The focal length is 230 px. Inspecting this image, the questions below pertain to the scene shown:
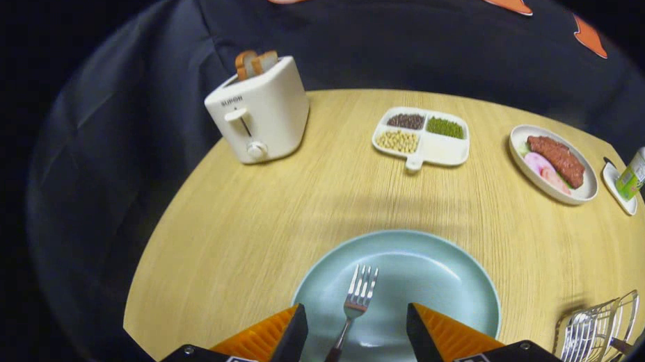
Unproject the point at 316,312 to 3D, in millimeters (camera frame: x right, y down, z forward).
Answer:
(-11, 147, 190)

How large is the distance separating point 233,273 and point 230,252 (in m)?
0.04

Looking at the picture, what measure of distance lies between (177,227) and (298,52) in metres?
0.68

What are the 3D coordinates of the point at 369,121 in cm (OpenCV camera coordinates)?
(9.2, -14.3, 44.7)

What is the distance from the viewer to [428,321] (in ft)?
0.31

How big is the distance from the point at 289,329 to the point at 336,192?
23.5cm

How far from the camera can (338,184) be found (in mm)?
330

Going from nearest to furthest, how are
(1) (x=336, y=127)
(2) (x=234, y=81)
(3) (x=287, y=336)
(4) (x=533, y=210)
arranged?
(3) (x=287, y=336), (4) (x=533, y=210), (2) (x=234, y=81), (1) (x=336, y=127)

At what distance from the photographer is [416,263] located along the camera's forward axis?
206 millimetres

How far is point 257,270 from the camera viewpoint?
0.26 meters

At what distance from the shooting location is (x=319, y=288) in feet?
0.67

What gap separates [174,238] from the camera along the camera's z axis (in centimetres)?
33.4

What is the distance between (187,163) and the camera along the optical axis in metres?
0.84

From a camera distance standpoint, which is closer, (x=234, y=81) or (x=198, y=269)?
(x=198, y=269)

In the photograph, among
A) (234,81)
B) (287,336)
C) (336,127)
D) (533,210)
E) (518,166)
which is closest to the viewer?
(287,336)

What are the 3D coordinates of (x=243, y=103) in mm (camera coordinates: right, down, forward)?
(-117, -133, 305)

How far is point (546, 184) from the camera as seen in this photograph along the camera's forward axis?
213 mm

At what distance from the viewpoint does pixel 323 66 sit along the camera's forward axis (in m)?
0.67

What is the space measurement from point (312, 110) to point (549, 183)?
515 millimetres

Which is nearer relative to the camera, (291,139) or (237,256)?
(237,256)

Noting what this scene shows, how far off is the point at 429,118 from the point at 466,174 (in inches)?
6.64

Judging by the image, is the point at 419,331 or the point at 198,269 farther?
the point at 198,269

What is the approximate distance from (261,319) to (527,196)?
40.4 centimetres
